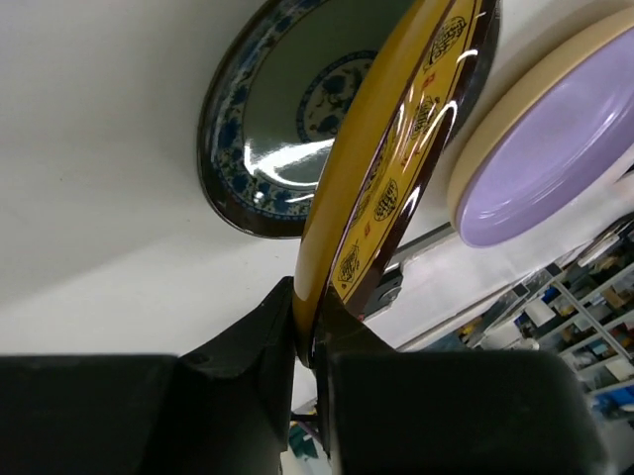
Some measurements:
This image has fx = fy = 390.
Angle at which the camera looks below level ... 28 deg
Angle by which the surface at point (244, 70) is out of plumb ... 62 deg
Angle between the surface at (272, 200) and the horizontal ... 23 deg
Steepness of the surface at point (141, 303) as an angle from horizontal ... 0 deg
